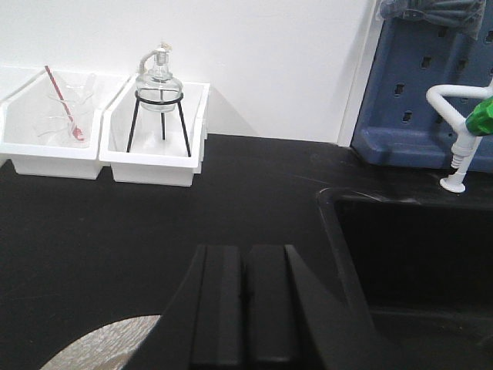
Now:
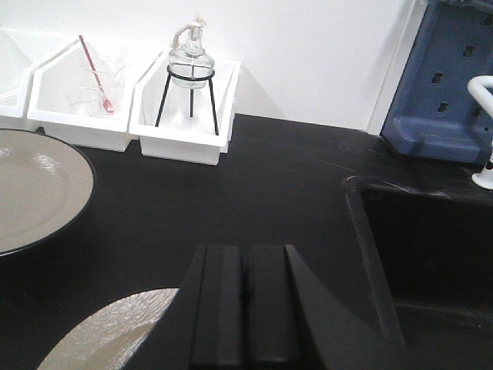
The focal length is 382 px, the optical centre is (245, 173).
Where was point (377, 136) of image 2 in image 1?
[347, 147]
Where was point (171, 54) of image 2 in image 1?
[138, 80]
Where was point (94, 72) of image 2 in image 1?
[62, 101]
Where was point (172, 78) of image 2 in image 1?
[141, 103]
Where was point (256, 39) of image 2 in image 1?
[223, 61]
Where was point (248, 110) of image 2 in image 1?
[220, 130]
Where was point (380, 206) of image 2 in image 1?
[354, 217]
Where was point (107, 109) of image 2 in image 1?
[77, 137]
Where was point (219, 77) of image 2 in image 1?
[189, 99]
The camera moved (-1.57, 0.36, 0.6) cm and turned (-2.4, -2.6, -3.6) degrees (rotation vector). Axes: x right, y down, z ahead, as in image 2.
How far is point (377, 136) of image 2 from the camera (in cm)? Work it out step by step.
In image 1: (347, 147)
Lens distortion: small
Without the rotation = (347, 147) rotated by (2.4, 2.6, 3.6) degrees = (368, 138)
Parallax in x = 368 - 377 = -9 px, too small to triangulate
Depth by eye ≈ 80.9 cm
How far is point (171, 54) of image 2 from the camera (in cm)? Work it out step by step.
In image 1: (138, 80)
Lens distortion: small
Without the rotation = (138, 80) rotated by (2.4, 2.6, 3.6) degrees = (162, 58)
Parallax in x = 162 - 171 = -9 px, too small to triangulate
Depth by eye ≈ 63.4 cm
